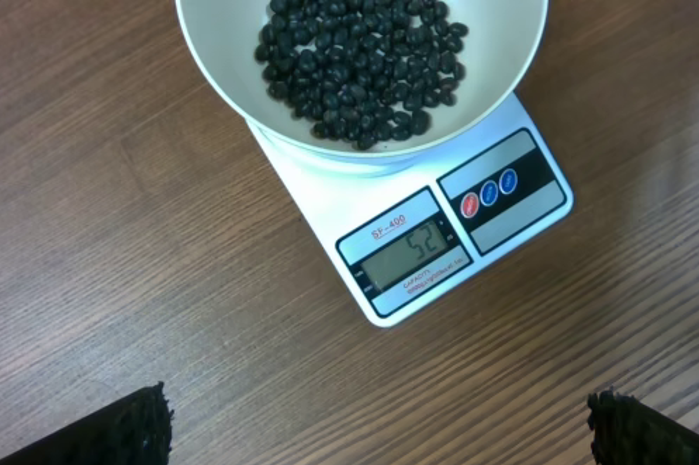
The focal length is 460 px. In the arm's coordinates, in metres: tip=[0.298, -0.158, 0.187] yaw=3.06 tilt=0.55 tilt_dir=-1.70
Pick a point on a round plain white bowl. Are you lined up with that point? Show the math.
Round plain white bowl: pixel (224, 23)
Where the gripper would land: (381, 336)
Offset right in the image ≈ -0.084 m
Offset up in the image ≈ 0.165 m
Image right, in the arm's axes = (cos(yaw), sin(yaw)) = (cos(3.06), sin(3.06)) = (-0.997, 0.082)
Image up, in the arm's axes = (-sin(yaw), cos(yaw)) = (-0.082, -0.997)
Move = offset right × image right + offset up × image up = -0.084 × (-0.997, 0.082) + 0.165 × (-0.082, -0.997) = (0.070, -0.171) m
New position = tip + move = (0.298, -0.158) + (0.070, -0.171) = (0.368, -0.329) m
Length of the move = √(0.070² + (-0.171)²) = 0.185 m
Lined up (within 0.02 m)? 0.185 ≥ 0.02, so no
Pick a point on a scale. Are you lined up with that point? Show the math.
Scale: pixel (414, 225)
Where the gripper would land: (381, 336)
Offset right in the image ≈ 0.018 m
Offset up in the image ≈ 0.069 m
Image right, in the arm's axes = (cos(yaw), sin(yaw)) = (cos(3.06), sin(3.06)) = (-0.997, 0.082)
Image up, in the arm's axes = (-sin(yaw), cos(yaw)) = (-0.082, -0.997)
Move = offset right × image right + offset up × image up = 0.018 × (-0.997, 0.082) + 0.069 × (-0.082, -0.997) = (-0.024, -0.067) m
New position = tip + move = (0.298, -0.158) + (-0.024, -0.067) = (0.274, -0.225) m
Length of the move = √((-0.024)² + (-0.067)²) = 0.071 m
Lined up (within 0.02 m)? 0.071 ≥ 0.02, so no
